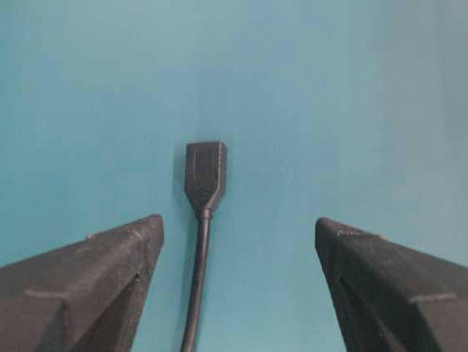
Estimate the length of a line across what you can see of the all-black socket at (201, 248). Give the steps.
Real size ~ 8.7 cm
Edge pixels: (197, 339), (207, 142)
Size in the image = sqrt((207 - 197)**2 + (339 - 142)**2) = 197 px
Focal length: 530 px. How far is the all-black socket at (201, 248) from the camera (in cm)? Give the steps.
Distance from the camera = focal length * real size / size in the image = 530 * 8.7 / 197 = 23.4 cm
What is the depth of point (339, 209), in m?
0.23
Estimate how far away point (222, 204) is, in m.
0.24
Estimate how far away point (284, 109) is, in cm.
24.7
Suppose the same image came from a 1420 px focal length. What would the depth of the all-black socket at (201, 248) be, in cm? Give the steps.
Distance from the camera = focal length * real size / size in the image = 1420 * 8.7 / 197 = 62.7 cm
